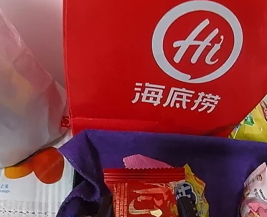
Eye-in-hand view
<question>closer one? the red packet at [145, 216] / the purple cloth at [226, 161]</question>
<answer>the red packet</answer>
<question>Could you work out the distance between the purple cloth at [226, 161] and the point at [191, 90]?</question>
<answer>approximately 134 millimetres</answer>
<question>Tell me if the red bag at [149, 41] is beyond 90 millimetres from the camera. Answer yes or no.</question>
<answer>yes</answer>
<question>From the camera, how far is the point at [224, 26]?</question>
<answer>approximately 139 millimetres</answer>
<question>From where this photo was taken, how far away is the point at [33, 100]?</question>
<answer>approximately 181 millimetres</answer>
